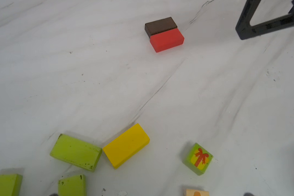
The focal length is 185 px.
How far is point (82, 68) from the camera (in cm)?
32.4
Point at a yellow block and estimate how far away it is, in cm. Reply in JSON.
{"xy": [126, 145], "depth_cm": 25.6}
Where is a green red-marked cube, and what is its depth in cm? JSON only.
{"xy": [198, 158], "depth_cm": 25.1}
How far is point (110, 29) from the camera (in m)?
0.372
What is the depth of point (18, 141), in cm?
25.9
